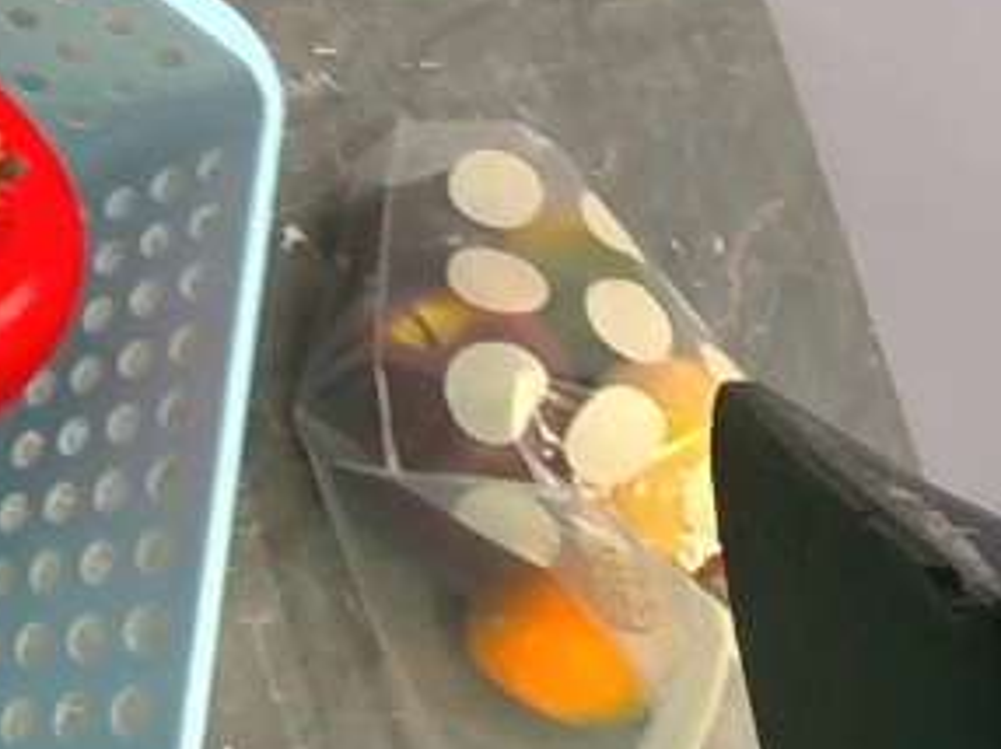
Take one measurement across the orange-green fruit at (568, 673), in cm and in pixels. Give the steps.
Physical size ≈ 5.2 cm
Edge pixels: (491, 596), (617, 722)
Apparent size = sqrt((617 - 491)^2 + (722 - 596)^2) = 178 px
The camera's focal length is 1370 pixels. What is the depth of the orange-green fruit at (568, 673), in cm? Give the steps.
Depth = focal length * physical size / apparent size = 1370 * 5.2 / 178 = 40.0 cm
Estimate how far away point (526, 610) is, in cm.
39.3
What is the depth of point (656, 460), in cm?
38.0
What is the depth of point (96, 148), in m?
0.330
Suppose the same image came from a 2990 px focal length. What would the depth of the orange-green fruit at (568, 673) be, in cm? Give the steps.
Depth = focal length * physical size / apparent size = 2990 * 5.2 / 178 = 87.3 cm
